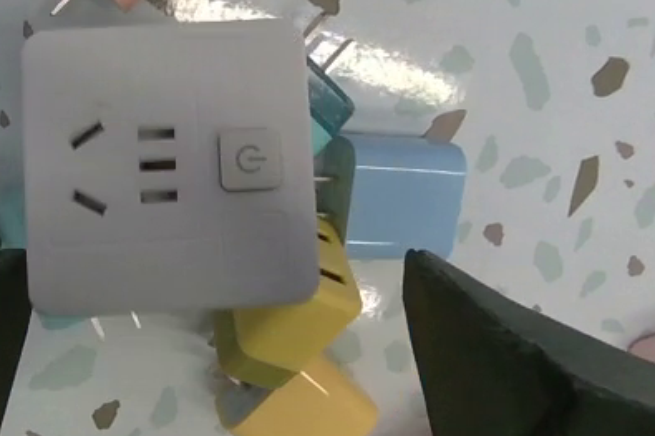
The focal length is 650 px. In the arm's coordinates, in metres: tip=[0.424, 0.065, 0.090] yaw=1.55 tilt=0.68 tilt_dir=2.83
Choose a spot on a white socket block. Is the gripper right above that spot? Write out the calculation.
White socket block: pixel (166, 166)
Where the gripper would land: (215, 261)
Error right in the image ≈ -0.014 m
Error up in the image ≈ 0.028 m
Image right, in the arm's axes = (cos(yaw), sin(yaw)) = (cos(1.55), sin(1.55)) = (0.021, 1.000)
Image up, in the arm's axes = (-sin(yaw), cos(yaw)) = (-1.000, 0.021)
Move = error right × image right + error up × image up = -0.014 × (0.021, 1.000) + 0.028 × (-1.000, 0.021) = (-0.028, -0.013) m
New position = tip + move = (0.424, 0.065) + (-0.028, -0.013) = (0.396, 0.052) m
Length of the move = √((-0.028)² + (-0.013)²) = 0.031 m
Lined up (within 0.02 m)? 0.031 ≥ 0.02, so no
